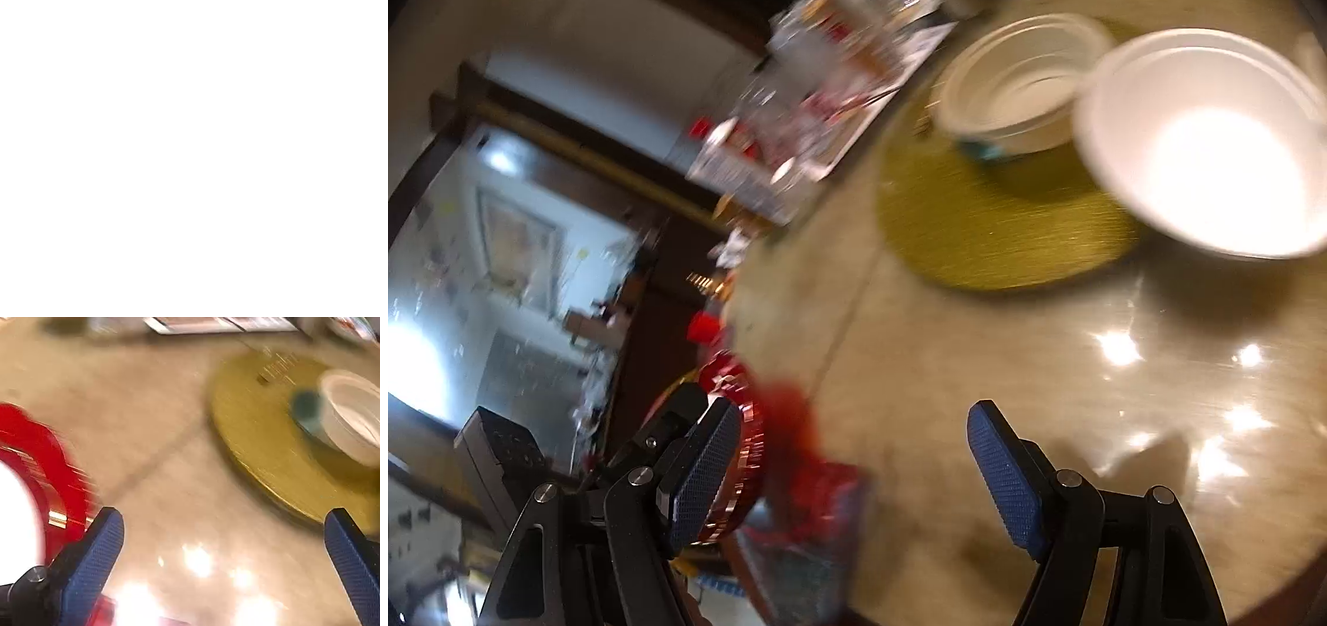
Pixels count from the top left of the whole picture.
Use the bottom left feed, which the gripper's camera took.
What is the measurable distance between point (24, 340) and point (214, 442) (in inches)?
11.65

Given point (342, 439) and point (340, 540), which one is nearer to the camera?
point (340, 540)

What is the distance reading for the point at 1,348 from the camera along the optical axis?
0.332m

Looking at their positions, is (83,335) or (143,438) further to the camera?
(83,335)

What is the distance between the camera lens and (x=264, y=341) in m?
0.498

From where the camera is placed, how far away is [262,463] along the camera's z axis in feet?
0.991

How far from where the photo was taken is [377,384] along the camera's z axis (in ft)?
1.758

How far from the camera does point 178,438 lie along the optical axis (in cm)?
32.3

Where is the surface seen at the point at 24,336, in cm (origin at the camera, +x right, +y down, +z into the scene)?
(-23.9, -17.8, 35.7)

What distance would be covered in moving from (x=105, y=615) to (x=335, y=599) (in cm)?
20.3

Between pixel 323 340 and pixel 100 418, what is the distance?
525 mm

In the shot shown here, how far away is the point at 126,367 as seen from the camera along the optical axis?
370 mm

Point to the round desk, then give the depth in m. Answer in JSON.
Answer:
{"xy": [147, 411], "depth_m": 0.336}

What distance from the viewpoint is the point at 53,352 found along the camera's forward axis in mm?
353

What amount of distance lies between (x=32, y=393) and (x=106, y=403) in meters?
0.089

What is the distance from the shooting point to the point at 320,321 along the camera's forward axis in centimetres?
51.0

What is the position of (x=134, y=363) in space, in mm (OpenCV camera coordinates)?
(-75, -139, 379)

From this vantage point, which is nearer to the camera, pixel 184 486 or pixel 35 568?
pixel 35 568
